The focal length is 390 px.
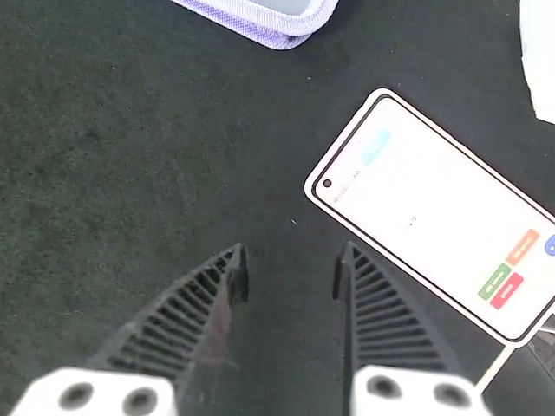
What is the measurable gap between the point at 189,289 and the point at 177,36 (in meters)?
0.18

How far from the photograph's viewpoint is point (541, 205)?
0.768 ft

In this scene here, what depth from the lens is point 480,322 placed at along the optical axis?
23.8cm

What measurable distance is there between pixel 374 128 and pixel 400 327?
15.7 centimetres

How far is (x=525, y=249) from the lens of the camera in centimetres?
23.5

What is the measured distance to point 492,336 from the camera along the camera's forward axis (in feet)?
0.79

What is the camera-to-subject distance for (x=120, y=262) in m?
0.24

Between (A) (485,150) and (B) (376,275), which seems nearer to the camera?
(B) (376,275)

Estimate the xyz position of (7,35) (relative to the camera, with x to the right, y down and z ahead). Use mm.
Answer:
(-164, -102, 229)

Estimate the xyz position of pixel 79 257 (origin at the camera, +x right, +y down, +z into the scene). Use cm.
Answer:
(-12.4, 3.0, 23.8)

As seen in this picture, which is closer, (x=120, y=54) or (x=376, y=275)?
(x=376, y=275)

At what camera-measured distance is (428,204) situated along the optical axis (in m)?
0.23

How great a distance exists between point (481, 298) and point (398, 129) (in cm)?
11.4

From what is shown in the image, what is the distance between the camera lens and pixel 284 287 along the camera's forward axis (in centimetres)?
23.8

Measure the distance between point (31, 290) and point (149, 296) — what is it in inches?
2.85

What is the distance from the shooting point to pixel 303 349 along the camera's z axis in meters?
0.24

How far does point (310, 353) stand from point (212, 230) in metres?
0.10

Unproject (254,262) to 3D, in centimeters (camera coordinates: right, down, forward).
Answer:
(-1.8, 3.3, 23.7)

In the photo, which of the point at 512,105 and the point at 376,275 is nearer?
the point at 376,275

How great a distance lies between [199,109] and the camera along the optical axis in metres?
0.23

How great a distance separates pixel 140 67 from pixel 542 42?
9.20 inches
